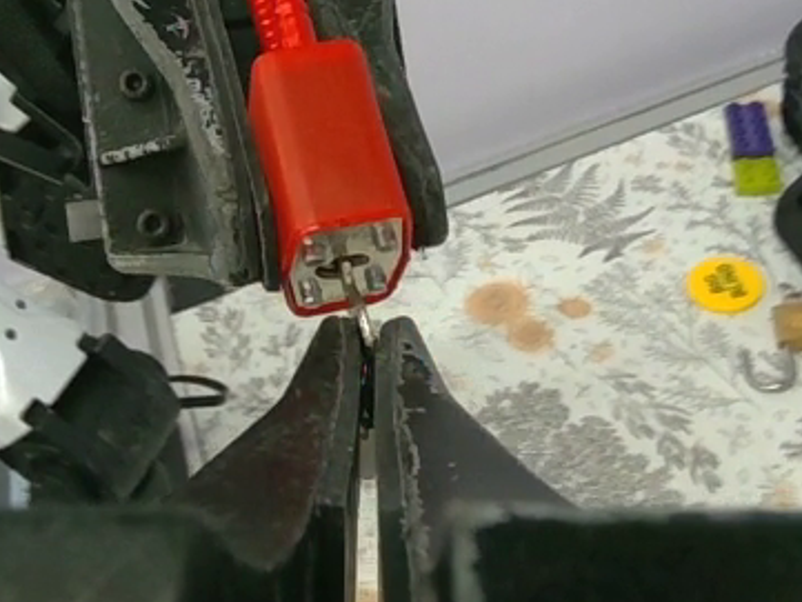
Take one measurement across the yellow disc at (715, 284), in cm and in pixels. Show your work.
Physical size ≈ 5.1 cm
Opposite edges: (687, 284), (765, 284)
Size in pixels = 765 - 687 = 78 px
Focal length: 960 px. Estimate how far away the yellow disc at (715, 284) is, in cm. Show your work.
Distance = focal length × physical size / size in pixels = 960 × 5.1 / 78 = 62.8 cm
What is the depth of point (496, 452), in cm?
9.2
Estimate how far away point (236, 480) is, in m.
0.083
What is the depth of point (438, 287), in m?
0.712
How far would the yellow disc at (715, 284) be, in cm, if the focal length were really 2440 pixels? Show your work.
Distance = focal length × physical size / size in pixels = 2440 × 5.1 / 78 = 159.5 cm
